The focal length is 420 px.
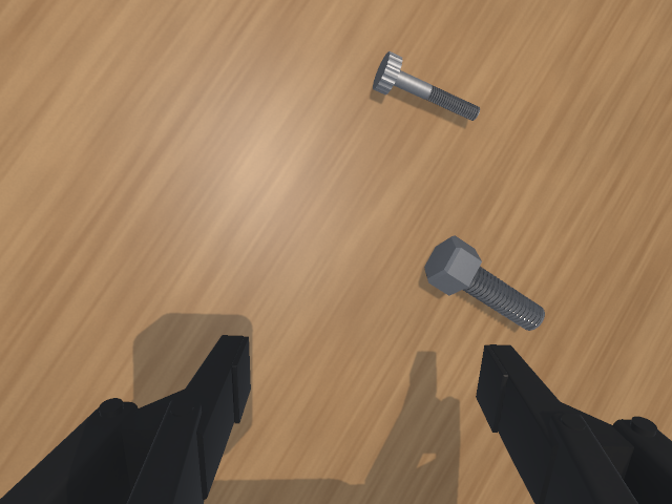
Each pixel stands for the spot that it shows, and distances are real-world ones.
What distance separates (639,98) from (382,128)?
0.129 meters

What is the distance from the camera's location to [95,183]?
14.1 centimetres

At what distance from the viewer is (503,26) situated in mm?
176

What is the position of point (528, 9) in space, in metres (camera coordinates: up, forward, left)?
(0.104, 0.179, -0.083)

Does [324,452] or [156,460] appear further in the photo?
[324,452]

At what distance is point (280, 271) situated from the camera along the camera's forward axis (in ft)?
0.516

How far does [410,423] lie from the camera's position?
172mm

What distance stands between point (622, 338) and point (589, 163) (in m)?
0.084

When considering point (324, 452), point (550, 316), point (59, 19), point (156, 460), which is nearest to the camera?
point (156, 460)

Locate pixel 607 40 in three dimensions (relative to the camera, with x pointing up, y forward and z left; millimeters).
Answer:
(96, 189, -123)

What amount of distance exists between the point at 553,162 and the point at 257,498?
0.185 metres

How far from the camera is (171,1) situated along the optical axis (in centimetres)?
14.5

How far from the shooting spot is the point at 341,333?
0.164 metres

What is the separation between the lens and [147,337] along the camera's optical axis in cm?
14.7

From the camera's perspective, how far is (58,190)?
139mm

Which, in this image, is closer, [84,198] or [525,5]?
[84,198]

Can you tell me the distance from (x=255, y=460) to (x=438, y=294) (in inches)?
3.80
